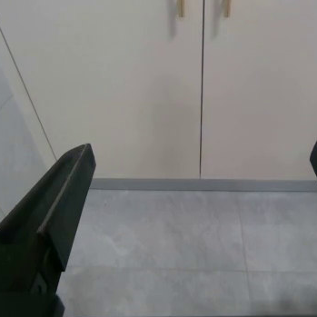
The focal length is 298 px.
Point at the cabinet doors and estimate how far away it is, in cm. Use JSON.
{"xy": [120, 80], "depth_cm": 66.3}
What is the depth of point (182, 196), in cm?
101.7
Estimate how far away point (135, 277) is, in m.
0.82
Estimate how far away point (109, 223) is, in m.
0.95
